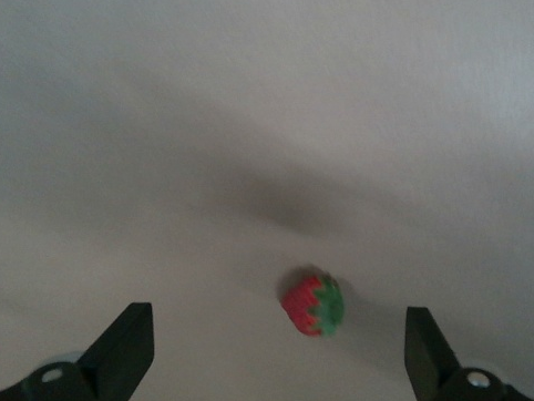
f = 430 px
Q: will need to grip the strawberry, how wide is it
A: approximately 3.1 cm
